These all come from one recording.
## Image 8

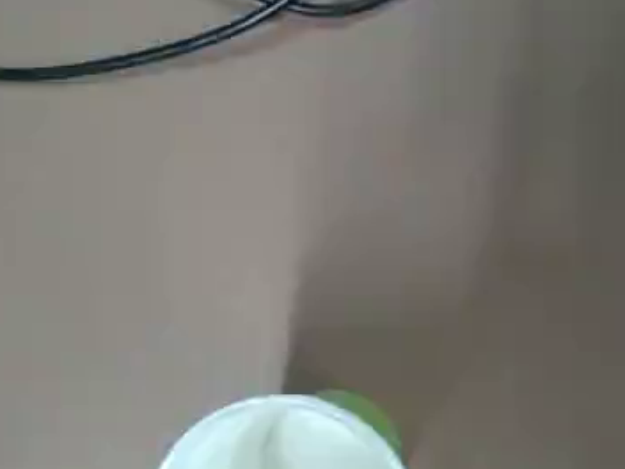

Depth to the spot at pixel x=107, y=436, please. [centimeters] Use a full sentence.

The camera is separated from the spot at pixel x=107, y=436 by 28.6 cm.

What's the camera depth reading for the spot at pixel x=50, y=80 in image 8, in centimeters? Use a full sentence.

The spot at pixel x=50, y=80 in image 8 appears at a camera distance of 30.6 cm.

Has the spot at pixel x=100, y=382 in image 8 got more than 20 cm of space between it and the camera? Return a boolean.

True

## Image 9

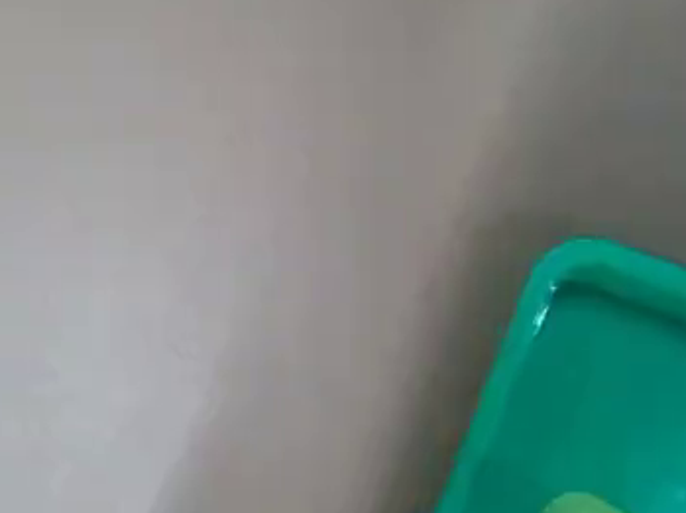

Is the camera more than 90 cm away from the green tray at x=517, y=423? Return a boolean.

False

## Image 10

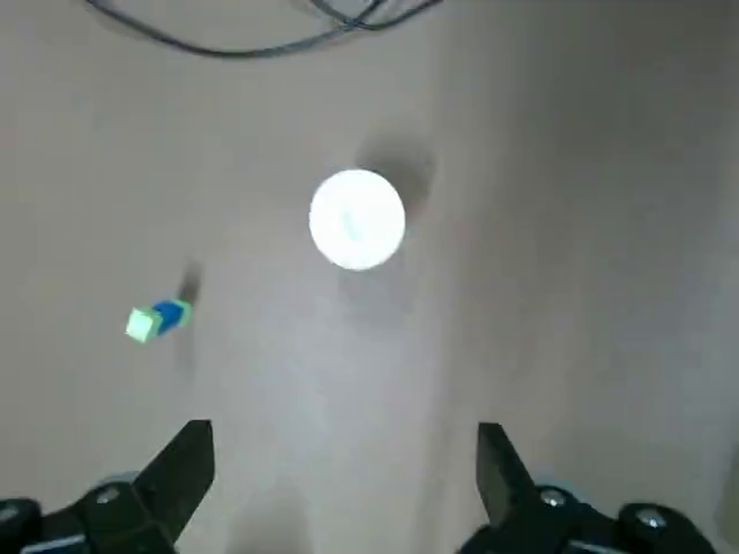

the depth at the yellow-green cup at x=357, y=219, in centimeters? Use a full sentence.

The depth of the yellow-green cup at x=357, y=219 is 33.5 cm.

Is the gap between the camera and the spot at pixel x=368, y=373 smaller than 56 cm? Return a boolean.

True

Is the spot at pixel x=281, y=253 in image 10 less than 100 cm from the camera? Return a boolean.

True

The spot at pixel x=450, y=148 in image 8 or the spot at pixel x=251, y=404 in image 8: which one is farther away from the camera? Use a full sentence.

Comparing how far the spot at pixel x=450, y=148 in image 8 and the spot at pixel x=251, y=404 in image 8 are from the camera, the farther is the spot at pixel x=450, y=148 in image 8.

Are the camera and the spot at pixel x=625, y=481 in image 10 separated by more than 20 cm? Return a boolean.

True

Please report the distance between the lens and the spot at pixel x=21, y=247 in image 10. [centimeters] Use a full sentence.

The camera sees the spot at pixel x=21, y=247 in image 10 at a depth of 48.1 cm.

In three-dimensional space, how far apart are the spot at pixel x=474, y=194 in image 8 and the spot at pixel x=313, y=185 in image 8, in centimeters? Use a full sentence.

Between the spot at pixel x=474, y=194 in image 8 and the spot at pixel x=313, y=185 in image 8, the distance is 6.4 cm.

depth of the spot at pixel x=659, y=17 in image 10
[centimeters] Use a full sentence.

The spot at pixel x=659, y=17 in image 10 sits 38.1 cm from the camera.

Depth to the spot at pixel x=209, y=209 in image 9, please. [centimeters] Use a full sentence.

The spot at pixel x=209, y=209 in image 9 is at a depth of 47.8 cm.

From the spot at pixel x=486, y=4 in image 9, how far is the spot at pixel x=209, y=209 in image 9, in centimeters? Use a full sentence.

The spot at pixel x=209, y=209 in image 9 lies at a distance from the spot at pixel x=486, y=4 in image 9 of about 20.9 cm.

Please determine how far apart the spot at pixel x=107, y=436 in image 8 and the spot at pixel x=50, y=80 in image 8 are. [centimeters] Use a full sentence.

Taking depth into account, the spot at pixel x=107, y=436 in image 8 and the spot at pixel x=50, y=80 in image 8 are 15.1 cm apart.

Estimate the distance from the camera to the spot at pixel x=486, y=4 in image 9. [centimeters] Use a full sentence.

From where the picture was taken, the spot at pixel x=486, y=4 in image 9 is about 48.0 cm away.

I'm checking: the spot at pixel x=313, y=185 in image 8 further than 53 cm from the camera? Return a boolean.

False

